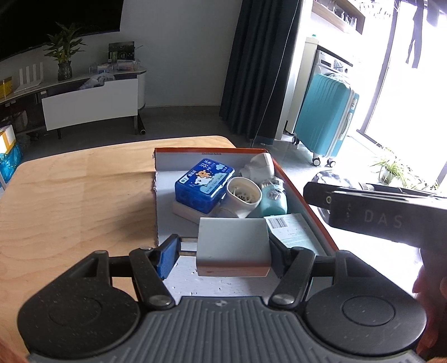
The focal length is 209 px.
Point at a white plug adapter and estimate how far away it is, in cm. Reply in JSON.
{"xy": [233, 246], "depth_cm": 12.6}
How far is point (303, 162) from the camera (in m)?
1.296
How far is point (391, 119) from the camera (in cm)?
168.9
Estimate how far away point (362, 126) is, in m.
2.048
